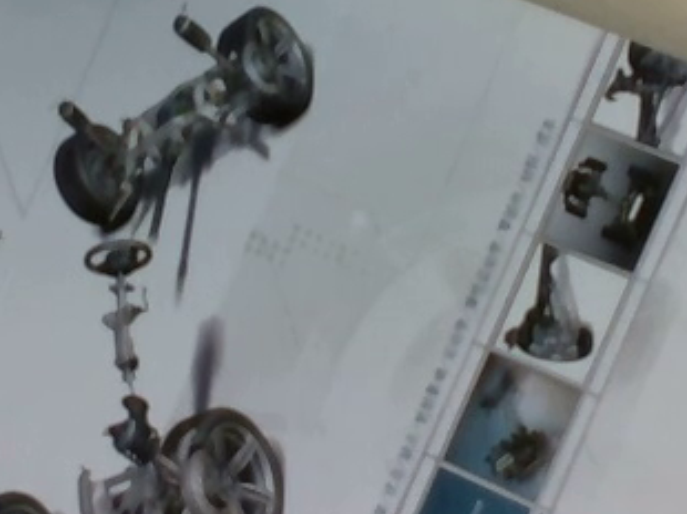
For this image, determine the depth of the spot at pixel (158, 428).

29.1 centimeters

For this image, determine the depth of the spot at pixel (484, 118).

28.5 centimeters

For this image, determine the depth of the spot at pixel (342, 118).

29.1 centimeters

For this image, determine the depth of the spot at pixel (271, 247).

29.2 centimeters

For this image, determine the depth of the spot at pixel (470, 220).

28.3 centimeters

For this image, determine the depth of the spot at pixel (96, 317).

29.6 centimeters

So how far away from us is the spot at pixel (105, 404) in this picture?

29.4 centimeters

